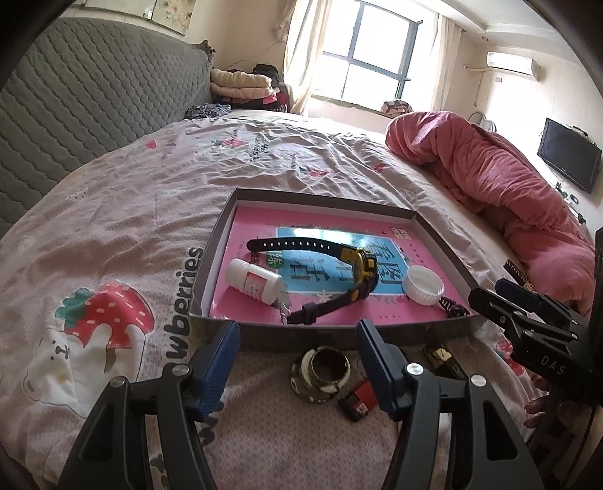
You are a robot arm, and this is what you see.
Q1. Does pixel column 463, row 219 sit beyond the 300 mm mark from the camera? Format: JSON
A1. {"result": true}

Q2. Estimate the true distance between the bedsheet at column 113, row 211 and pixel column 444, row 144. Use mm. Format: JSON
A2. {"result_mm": 1001}

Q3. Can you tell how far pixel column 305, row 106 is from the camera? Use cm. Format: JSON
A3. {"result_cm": 211.2}

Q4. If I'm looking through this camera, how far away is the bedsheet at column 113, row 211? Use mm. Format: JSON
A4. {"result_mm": 253}

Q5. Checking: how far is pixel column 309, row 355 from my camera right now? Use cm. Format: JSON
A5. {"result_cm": 15.2}

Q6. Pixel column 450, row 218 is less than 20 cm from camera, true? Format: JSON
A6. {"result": false}

